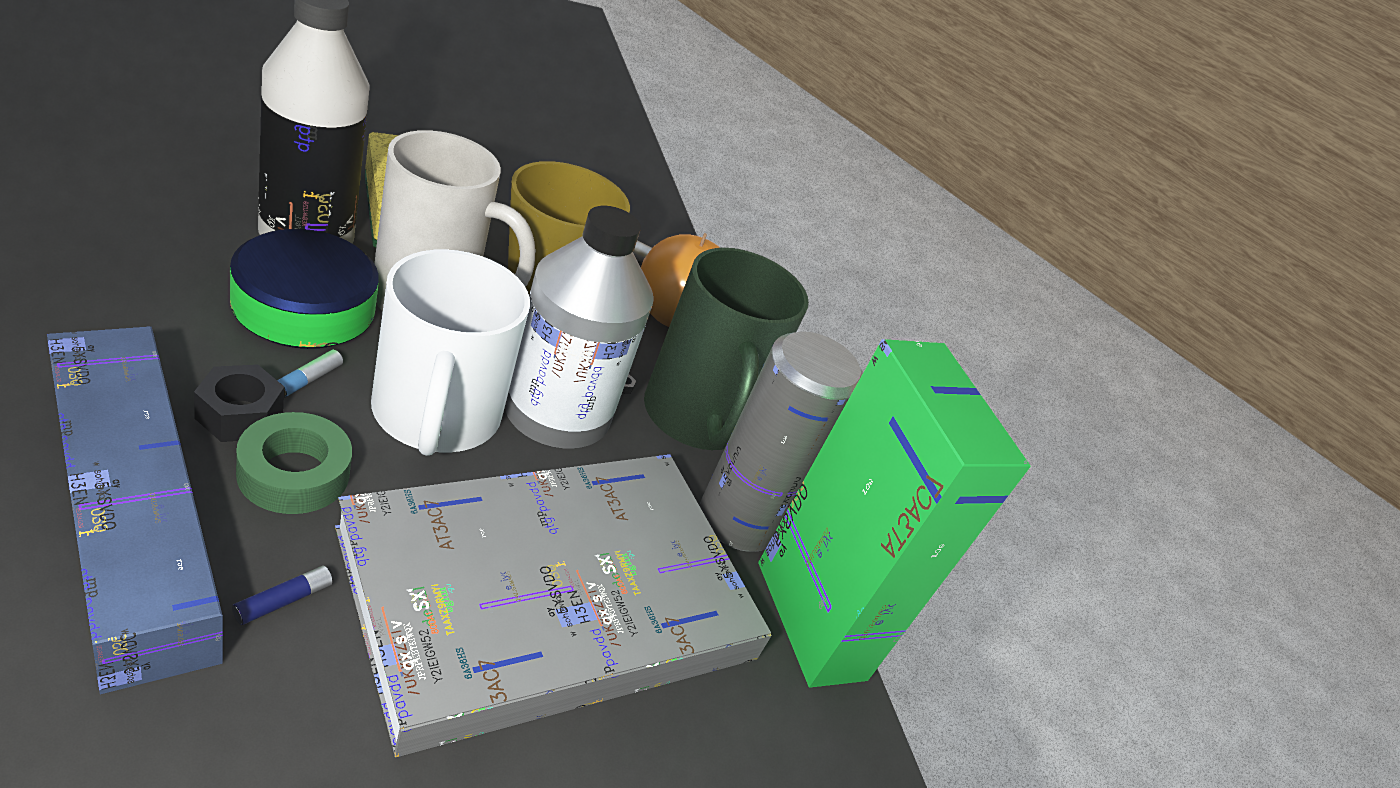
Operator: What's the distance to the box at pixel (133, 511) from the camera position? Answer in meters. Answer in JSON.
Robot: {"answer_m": 0.423}
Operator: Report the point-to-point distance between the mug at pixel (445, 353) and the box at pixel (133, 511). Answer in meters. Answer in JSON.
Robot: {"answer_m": 0.160}
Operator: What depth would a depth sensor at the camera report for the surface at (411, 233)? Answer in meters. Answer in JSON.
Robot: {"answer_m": 0.588}
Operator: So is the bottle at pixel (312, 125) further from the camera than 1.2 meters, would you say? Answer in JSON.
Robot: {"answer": false}
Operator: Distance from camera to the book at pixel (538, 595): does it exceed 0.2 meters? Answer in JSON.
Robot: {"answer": true}
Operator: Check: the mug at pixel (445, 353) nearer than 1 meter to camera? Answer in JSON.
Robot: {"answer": true}
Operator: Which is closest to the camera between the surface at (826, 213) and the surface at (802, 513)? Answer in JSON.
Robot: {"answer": "surface at (802, 513)"}
